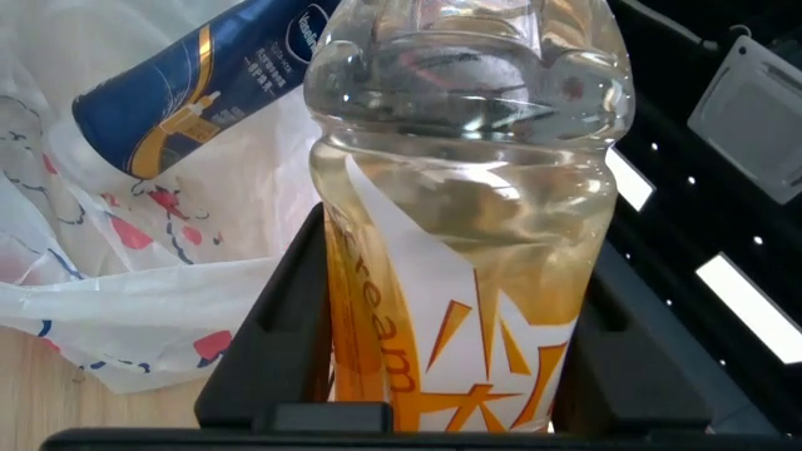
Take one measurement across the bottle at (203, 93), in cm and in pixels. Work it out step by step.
Actual size ~ 5.7 cm
Opposite edges: (174, 42), (224, 129)
Size in the image = sqrt((224 - 174)**2 + (129 - 42)**2) = 100 px
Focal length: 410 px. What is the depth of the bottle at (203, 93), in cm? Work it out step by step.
Depth = focal length * actual size / size in the image = 410 * 5.7 / 100 = 23.4 cm
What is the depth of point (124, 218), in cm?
25.8
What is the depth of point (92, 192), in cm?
24.7
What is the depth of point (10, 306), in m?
0.136
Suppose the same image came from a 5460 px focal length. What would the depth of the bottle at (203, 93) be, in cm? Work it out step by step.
Depth = focal length * actual size / size in the image = 5460 * 5.7 / 100 = 311.2 cm
